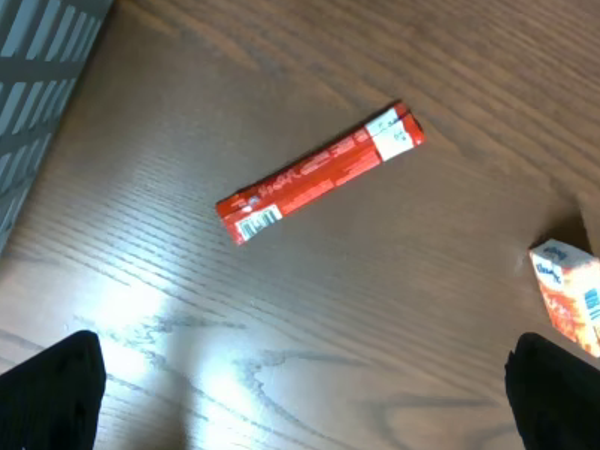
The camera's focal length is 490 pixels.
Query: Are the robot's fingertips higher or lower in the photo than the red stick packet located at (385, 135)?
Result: lower
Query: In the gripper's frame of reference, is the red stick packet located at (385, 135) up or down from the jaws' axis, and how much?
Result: down 49 millimeters
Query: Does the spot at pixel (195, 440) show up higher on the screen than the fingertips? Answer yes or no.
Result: no
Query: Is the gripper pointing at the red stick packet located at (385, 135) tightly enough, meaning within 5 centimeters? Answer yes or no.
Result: no
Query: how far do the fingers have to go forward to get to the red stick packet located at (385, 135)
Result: 263 millimeters
